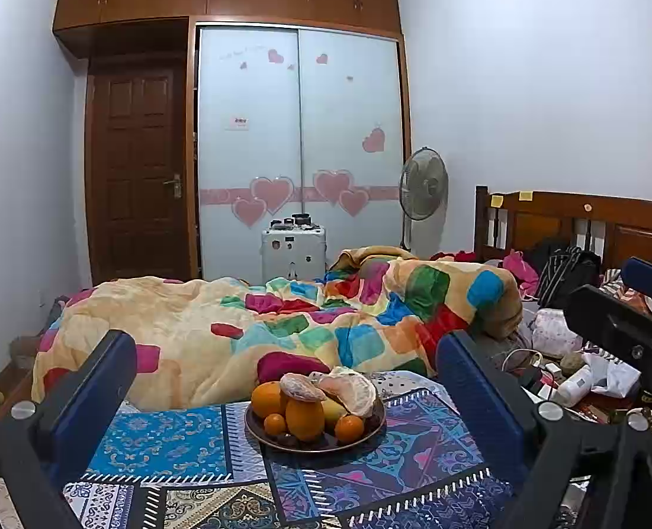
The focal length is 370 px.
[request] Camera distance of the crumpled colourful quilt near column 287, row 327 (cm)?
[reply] Roughly 95.3 centimeters.
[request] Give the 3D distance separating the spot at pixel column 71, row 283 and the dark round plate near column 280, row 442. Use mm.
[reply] Roughly 2651 millimeters.
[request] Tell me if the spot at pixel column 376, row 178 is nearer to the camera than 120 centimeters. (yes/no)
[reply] No.
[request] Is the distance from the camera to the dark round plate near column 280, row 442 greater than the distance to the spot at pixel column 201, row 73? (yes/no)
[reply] No.
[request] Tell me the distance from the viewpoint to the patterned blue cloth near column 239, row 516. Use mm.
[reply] Roughly 305 millimeters.
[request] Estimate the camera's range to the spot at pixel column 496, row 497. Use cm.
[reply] Roughly 30.7 centimeters.
